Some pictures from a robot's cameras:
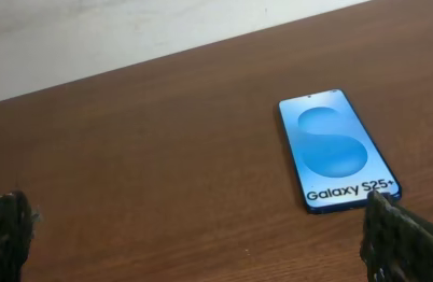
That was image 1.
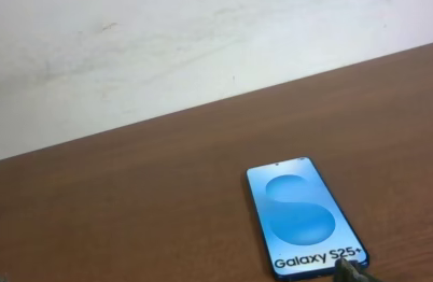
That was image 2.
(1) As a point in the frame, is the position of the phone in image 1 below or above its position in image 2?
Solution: Above.
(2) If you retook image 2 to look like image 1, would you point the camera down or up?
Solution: Down.
